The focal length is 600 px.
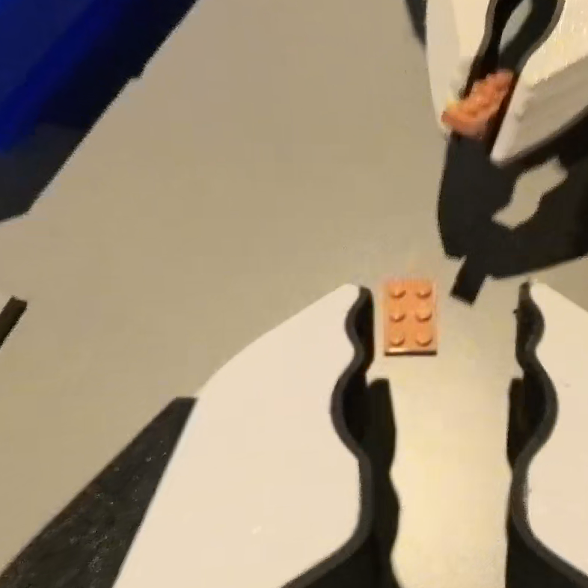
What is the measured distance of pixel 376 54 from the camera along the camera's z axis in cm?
23.7

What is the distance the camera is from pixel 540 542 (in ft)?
0.207

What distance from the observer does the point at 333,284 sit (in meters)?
0.193

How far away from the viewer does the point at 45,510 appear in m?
0.177

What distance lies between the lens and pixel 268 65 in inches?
9.60

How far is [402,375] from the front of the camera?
0.173m

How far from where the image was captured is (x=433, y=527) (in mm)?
151

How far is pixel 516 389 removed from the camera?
0.164 metres

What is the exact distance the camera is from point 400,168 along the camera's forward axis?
0.210 metres
